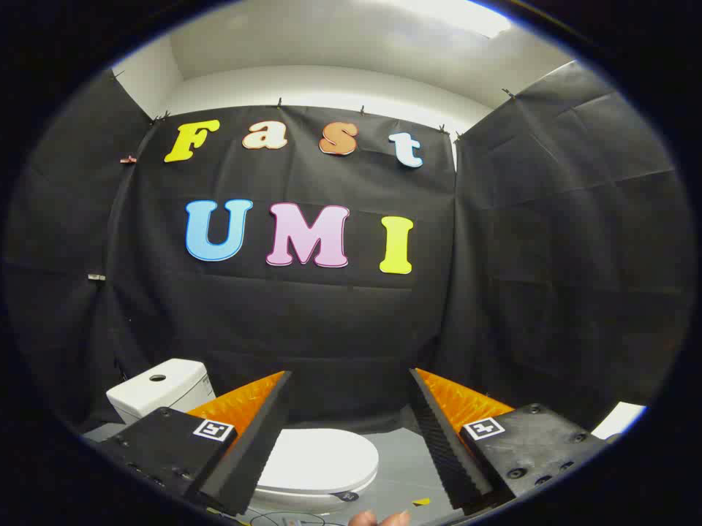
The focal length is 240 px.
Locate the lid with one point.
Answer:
(318,459)

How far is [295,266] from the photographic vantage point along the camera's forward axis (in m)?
0.963

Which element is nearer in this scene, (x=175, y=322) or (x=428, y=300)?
(x=175, y=322)

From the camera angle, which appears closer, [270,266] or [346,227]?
[270,266]

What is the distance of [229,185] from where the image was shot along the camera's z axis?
93.1cm

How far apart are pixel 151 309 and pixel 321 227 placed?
89.6cm

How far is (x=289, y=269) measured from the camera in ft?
3.132

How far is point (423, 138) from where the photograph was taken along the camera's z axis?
3.914ft

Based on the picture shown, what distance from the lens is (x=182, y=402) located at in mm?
352

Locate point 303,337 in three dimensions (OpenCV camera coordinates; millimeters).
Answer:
(-199, 354, 933)

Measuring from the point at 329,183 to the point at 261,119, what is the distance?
60.0cm

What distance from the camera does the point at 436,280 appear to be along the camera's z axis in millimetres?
1130

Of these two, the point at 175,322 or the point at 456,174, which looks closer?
the point at 175,322

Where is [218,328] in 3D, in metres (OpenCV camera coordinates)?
(-0.550, 0.304, 0.848)

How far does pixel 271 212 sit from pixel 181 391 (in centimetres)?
83.9

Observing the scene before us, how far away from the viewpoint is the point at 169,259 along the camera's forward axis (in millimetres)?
821

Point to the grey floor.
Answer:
(406, 467)

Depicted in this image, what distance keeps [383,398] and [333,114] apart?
1.751 meters

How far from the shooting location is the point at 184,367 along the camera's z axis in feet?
1.598
